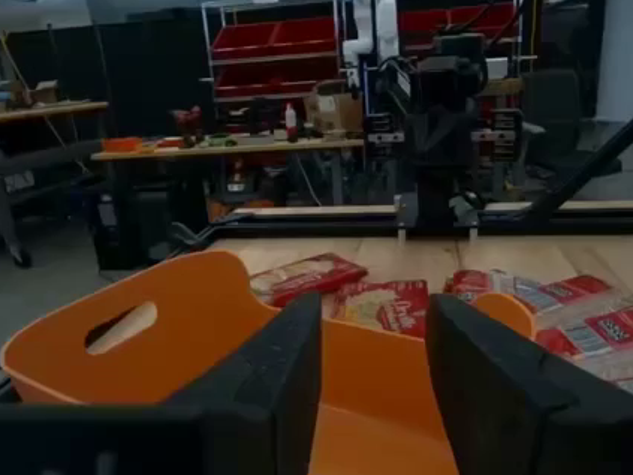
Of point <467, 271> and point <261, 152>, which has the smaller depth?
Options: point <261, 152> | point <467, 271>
point <467, 271>
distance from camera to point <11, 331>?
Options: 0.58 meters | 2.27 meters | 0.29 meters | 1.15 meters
2.27 meters
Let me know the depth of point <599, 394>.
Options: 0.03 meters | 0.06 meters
0.06 meters
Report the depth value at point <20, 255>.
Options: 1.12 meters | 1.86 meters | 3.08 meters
3.08 meters
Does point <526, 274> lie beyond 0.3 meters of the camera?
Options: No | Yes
Yes
